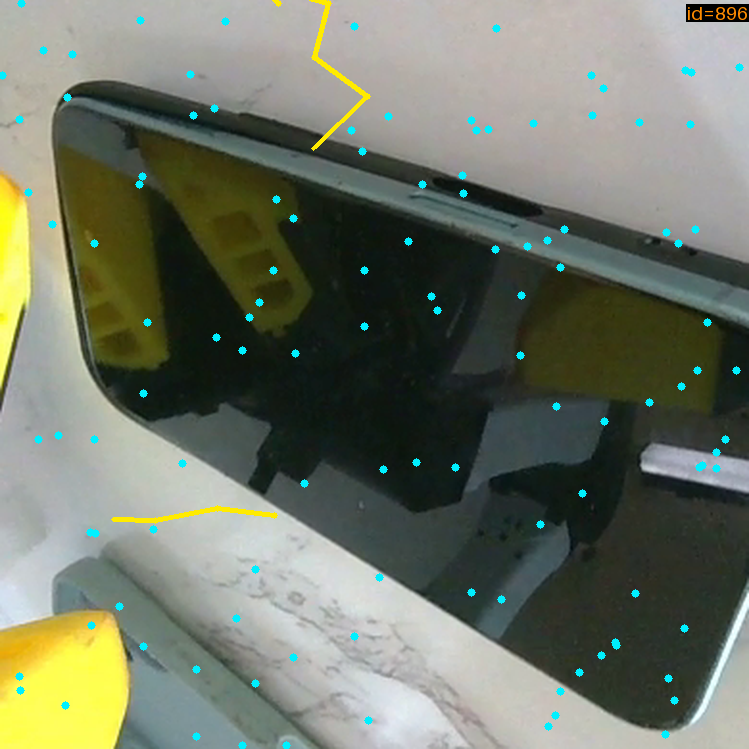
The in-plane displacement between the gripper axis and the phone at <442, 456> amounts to 0.1 cm to the left and 0.7 cm up.
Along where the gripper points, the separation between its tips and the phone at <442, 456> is 3.6 cm.
